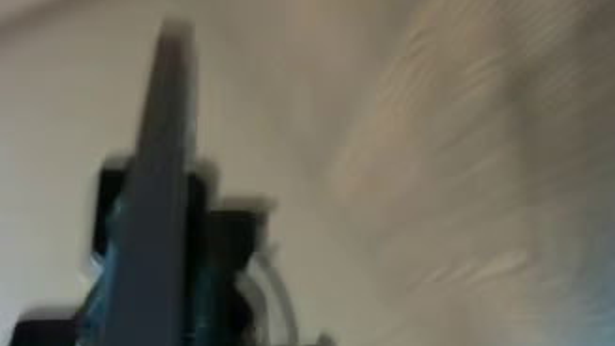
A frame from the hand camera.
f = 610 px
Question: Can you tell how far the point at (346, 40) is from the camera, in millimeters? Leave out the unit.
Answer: 478

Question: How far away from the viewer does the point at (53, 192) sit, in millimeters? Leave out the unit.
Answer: 855

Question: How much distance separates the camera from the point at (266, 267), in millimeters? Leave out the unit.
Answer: 850

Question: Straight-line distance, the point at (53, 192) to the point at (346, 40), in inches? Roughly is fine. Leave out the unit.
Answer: 21

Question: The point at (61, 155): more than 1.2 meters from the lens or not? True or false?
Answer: false

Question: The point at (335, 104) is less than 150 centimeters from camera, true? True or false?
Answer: true

